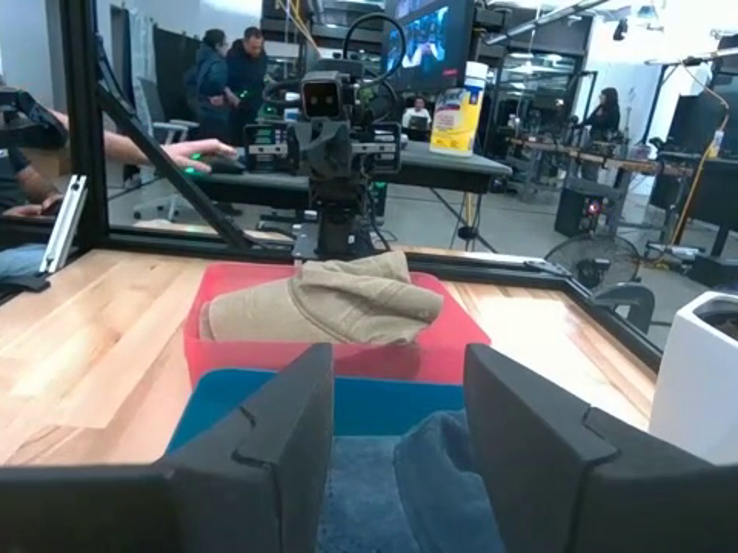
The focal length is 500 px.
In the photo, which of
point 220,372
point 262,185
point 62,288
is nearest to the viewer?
point 220,372

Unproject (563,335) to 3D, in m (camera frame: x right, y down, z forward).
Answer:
(0.245, 0.075, 0.634)

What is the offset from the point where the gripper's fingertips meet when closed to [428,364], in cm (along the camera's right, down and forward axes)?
(4.2, 5.6, 31.5)

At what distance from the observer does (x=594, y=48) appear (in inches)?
177.80

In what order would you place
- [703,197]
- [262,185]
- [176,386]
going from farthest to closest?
1. [703,197]
2. [262,185]
3. [176,386]

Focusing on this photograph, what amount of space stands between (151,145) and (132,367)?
385mm

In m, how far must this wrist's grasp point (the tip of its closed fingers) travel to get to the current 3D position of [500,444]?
0.029

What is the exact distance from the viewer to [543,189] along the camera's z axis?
4.497 metres

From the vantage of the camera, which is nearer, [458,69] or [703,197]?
[458,69]

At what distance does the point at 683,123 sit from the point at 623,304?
3.794 metres

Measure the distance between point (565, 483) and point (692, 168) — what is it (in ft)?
13.769

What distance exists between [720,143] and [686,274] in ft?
3.243

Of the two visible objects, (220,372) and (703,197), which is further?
(703,197)

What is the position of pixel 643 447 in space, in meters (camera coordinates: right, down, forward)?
(0.035, 0.022, 0.064)

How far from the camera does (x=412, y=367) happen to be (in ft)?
1.378

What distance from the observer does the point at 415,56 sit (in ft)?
4.059

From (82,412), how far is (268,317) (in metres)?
0.163

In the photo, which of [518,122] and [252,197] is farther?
[518,122]

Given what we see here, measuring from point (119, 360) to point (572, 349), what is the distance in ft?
1.633

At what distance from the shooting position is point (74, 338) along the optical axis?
49.3 cm

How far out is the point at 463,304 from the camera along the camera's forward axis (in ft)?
2.313

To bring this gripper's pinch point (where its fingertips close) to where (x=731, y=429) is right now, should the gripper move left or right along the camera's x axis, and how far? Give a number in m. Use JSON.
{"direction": "right", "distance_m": 0.210}

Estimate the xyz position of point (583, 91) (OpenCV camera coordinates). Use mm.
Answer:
(1925, -1666, 4508)

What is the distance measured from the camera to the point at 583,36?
14.845 ft

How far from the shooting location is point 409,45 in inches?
49.71

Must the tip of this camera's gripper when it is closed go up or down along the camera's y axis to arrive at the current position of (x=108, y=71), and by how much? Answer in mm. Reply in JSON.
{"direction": "up", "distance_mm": 308}

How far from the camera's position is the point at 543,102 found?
4.608 metres
